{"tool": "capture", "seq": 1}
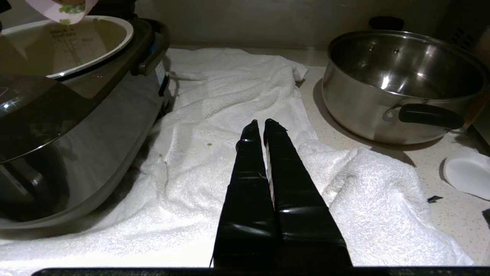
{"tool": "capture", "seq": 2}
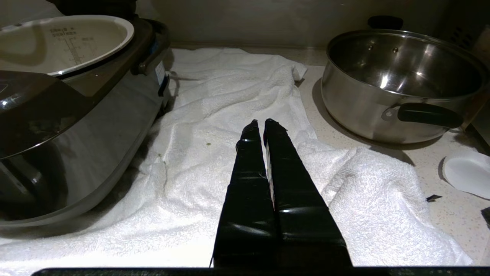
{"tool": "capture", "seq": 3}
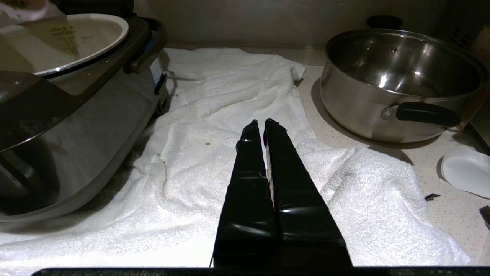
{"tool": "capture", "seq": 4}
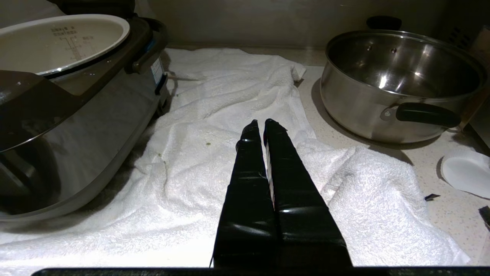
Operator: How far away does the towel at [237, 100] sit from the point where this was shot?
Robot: 47.1 cm
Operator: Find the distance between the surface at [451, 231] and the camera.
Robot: 31.2 cm
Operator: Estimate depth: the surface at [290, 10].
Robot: 57.8 cm
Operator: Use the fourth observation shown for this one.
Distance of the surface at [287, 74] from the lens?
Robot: 51.2 cm
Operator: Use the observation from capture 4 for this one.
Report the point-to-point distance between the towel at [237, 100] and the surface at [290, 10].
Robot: 27.8 cm
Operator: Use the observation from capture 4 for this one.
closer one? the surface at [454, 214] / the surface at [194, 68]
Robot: the surface at [454, 214]
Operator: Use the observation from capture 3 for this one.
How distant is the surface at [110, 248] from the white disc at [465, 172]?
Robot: 49.6 cm
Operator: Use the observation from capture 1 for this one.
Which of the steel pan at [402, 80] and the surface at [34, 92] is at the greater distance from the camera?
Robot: the steel pan at [402, 80]
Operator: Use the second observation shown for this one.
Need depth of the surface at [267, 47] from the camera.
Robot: 63.3 cm
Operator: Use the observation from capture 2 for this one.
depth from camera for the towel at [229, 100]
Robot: 46.6 cm
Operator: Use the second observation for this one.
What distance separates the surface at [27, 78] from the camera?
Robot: 20.4 cm
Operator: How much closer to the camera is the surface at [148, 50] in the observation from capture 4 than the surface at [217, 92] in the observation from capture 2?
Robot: 13.8 cm
